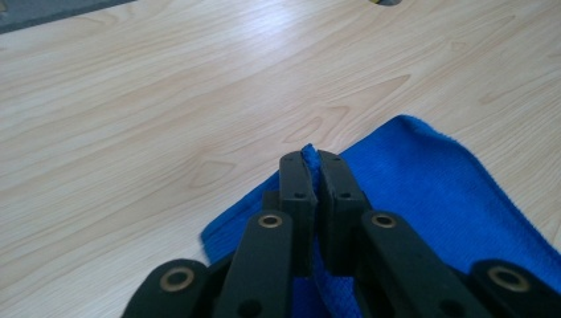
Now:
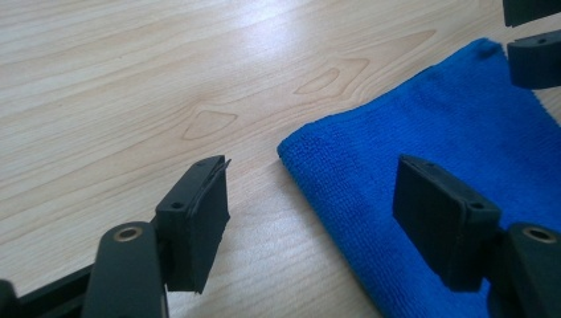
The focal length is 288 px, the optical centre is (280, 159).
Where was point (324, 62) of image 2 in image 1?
[310, 111]
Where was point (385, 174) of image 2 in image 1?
hidden
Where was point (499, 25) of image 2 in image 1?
[466, 68]
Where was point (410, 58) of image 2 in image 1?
[386, 104]
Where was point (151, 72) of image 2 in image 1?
[163, 126]
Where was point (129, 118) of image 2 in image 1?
[147, 169]
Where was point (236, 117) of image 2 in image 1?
[234, 166]
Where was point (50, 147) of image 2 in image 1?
[86, 197]
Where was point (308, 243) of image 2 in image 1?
hidden
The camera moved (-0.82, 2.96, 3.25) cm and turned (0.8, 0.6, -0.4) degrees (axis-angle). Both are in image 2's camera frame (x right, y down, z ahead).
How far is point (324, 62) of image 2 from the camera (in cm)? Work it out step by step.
Same point in image 1: (310, 111)
Lens distortion: small
With the camera's turn undone = (310, 111) rotated by (-0.8, -0.6, 0.4) degrees = (307, 115)
Shift in y = 115 - 62 = 53 px
Pixels from centre = 115 - 159 = -44 px
Depth = (focal length * move down - pixels from centre * move ahead) / shift = (288 * 2.96 - (-44) * 3.25) / 53 = (852.48 - (-143)) / 53 = 995.48 / 53 = 18.8 cm
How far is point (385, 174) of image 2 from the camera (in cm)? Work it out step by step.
Same point in image 1: hidden, so can't triangulate
Depth ≈ 13.0 cm
